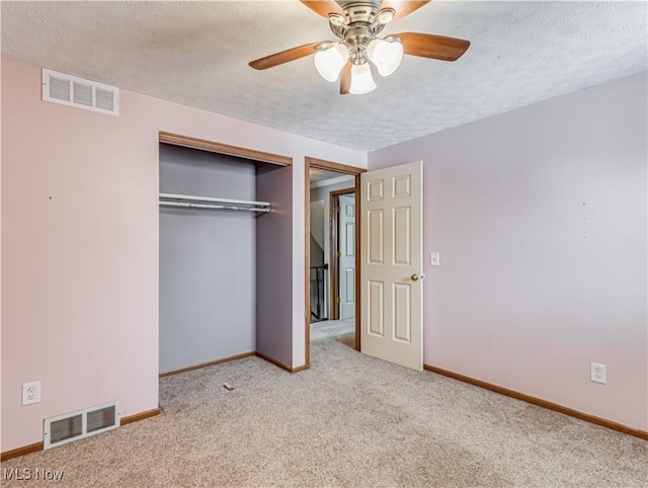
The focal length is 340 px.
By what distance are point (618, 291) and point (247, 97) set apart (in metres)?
2.77

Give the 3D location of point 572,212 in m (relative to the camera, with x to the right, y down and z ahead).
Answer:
(1.73, -0.22, 2.40)

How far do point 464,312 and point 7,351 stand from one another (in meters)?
3.19

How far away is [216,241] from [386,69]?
2.58m

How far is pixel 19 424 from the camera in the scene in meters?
1.95

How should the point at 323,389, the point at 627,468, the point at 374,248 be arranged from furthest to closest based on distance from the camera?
the point at 374,248, the point at 323,389, the point at 627,468

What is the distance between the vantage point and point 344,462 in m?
1.89

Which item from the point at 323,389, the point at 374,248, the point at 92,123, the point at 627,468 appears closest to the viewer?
the point at 627,468

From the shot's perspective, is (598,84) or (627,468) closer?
(627,468)

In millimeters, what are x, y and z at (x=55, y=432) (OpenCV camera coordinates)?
(-1596, 1121, 2047)

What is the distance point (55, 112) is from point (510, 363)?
3.60 metres

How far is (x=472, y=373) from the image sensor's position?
2.96 meters

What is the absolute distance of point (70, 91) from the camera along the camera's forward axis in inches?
82.9

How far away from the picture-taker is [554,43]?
1.78 meters

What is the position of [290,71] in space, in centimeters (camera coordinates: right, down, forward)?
(-20, -103, 206)

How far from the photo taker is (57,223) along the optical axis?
81.4 inches

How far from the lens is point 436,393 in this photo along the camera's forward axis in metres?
2.77

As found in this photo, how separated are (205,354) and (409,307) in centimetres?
207

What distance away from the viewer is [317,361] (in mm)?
3516

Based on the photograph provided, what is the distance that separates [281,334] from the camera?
3373 mm

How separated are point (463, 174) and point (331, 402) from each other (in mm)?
2192

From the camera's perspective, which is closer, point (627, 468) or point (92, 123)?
point (627, 468)
